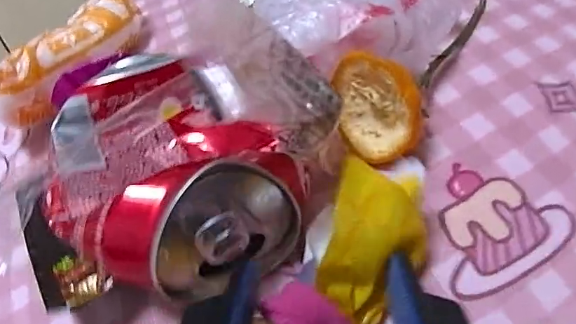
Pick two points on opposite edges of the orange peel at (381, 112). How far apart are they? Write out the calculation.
True size ≈ 4.3 cm
Endpoints: (371, 52), (391, 163)
Size in pixels = √((391 - 371)² + (163 - 52)²) = 113 px
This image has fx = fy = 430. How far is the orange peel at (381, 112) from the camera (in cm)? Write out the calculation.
Distance from the camera = focal length × true size / size in pixels = 430 × 4.3 / 113 = 16.4 cm
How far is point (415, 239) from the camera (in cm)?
12.1
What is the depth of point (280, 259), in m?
0.145
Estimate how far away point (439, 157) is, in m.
0.169
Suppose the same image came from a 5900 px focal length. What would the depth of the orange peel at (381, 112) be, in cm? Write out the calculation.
Distance from the camera = focal length × true size / size in pixels = 5900 × 4.3 / 113 = 224.5 cm
